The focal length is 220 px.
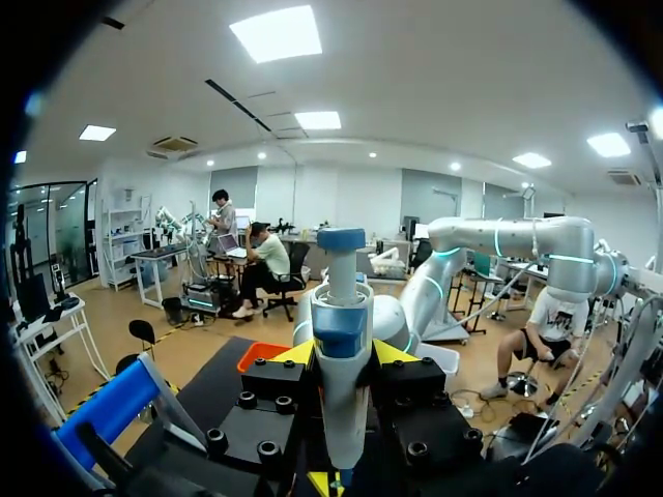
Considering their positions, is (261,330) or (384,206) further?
(384,206)

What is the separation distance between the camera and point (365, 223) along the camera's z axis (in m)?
5.202

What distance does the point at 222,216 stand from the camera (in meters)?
2.715

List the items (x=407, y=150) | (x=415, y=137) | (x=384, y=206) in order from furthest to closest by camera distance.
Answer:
1. (x=384, y=206)
2. (x=407, y=150)
3. (x=415, y=137)

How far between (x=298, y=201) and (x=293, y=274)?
3.043 metres

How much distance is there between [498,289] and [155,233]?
717.6cm

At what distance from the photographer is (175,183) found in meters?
4.087

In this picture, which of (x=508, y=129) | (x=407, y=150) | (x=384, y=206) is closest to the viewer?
(x=508, y=129)

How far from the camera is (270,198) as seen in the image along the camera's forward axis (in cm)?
519.0

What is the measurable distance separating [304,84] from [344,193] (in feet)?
11.182

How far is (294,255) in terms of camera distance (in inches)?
104.92

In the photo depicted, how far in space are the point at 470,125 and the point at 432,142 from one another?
1.021m

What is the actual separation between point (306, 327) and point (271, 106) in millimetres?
2818

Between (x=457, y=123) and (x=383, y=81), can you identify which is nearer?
(x=383, y=81)

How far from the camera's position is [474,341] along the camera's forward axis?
2.100 metres

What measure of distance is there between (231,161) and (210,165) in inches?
27.64

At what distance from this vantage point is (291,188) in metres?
5.106

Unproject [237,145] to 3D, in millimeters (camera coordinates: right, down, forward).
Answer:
(-1964, -2141, 3387)

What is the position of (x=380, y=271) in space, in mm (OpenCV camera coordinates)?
(337, 110, 1920)

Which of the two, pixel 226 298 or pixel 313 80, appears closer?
pixel 313 80

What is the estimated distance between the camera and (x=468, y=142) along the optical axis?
274.6 centimetres

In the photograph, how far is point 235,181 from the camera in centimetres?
519.7

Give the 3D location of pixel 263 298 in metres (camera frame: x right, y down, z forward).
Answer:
(-1.124, 0.562, 2.968)
